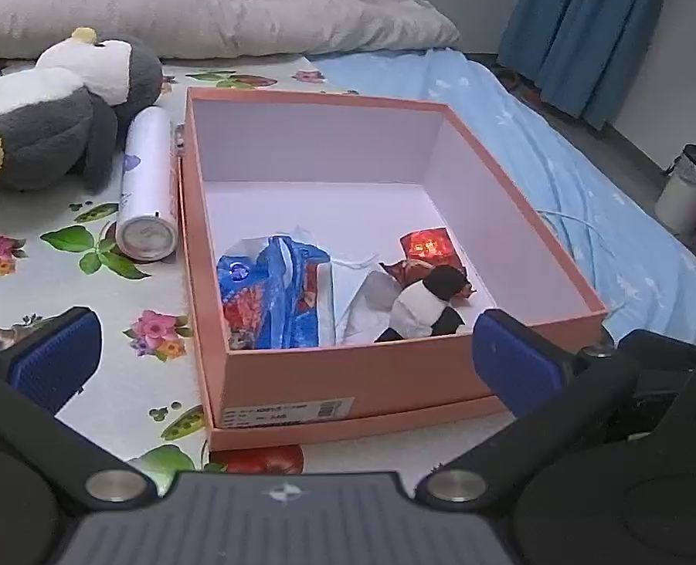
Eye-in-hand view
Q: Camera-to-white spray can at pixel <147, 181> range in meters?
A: 0.528 m
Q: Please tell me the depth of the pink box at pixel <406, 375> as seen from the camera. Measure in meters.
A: 0.403 m
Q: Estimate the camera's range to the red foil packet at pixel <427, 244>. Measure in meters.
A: 0.623 m
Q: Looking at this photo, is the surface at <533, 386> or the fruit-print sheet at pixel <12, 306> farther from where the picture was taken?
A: the fruit-print sheet at pixel <12, 306>
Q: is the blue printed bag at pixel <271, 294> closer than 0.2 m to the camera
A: no
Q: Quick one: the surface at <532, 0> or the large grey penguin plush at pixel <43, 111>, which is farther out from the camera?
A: the surface at <532, 0>
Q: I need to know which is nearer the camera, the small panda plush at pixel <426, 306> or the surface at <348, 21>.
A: the small panda plush at pixel <426, 306>
